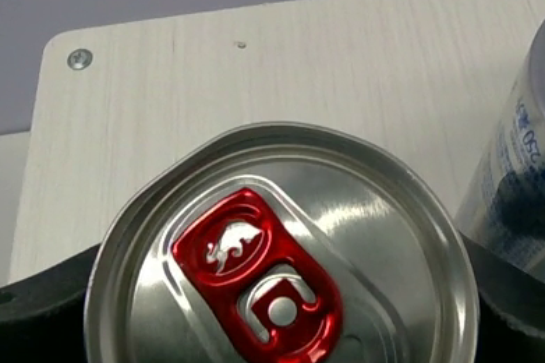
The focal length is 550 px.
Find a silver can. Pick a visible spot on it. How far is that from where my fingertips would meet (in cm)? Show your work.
Where the fingertips would meet: pixel (305, 204), depth ≈ 14.9 cm
Silver can: pixel (280, 313), depth ≈ 8.1 cm
Forward = object depth - fingertip depth = 8.1 - 14.9 = -6.8 cm
Right of the fingertips ≈ -0.1 cm
Down from the fingertips ≈ 0.8 cm
Straight-line distance = sqrt(forward^2 + right^2 + down^2) = sqrt((-6.8)^2 + (-0.1)^2 + 0.8^2) = 6.8 cm
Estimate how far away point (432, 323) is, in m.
0.081
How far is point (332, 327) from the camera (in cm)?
7.9
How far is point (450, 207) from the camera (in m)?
0.216
